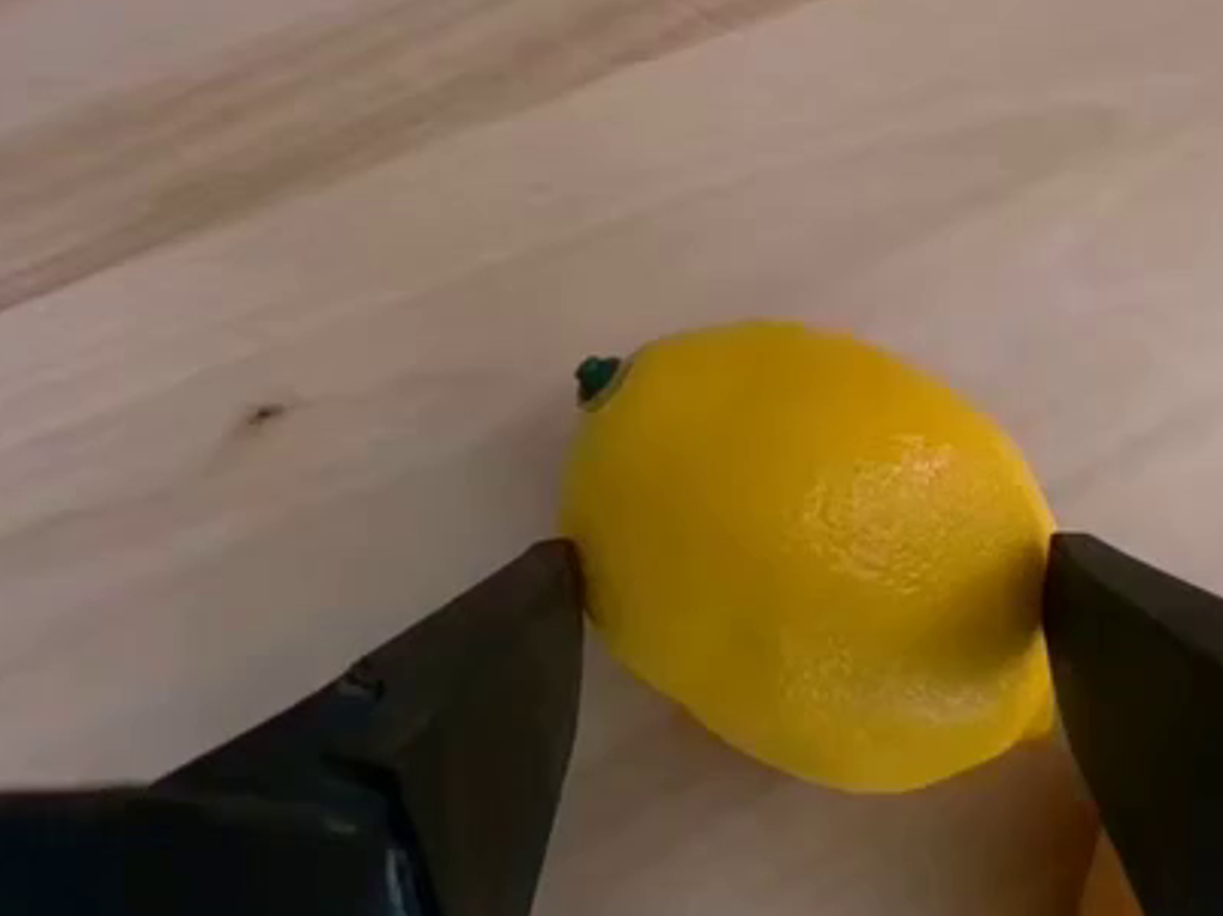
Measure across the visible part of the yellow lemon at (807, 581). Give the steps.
Actual size ≈ 4.8 cm
Edges: (807, 329), (807, 781)
Size in the image = 781 − 329 = 452 px
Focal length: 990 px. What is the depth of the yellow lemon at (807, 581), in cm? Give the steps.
Depth = focal length × actual size / size in the image = 990 × 4.8 / 452 = 10.5 cm
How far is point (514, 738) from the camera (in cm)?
8.2
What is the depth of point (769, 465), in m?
0.098
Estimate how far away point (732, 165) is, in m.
0.161
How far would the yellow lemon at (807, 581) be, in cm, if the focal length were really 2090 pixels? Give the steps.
Depth = focal length × actual size / size in the image = 2090 × 4.8 / 452 = 22.2 cm
